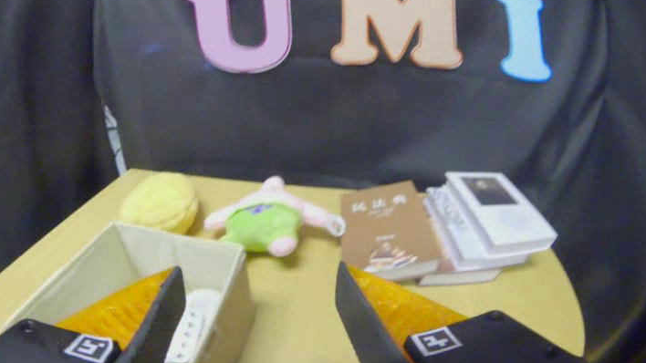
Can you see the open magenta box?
no

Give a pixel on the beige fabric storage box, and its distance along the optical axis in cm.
(228, 311), 28.1 centimeters

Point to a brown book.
(387, 231)

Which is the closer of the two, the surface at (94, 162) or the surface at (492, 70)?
surface at (492, 70)

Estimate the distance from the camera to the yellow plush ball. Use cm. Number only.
52.6

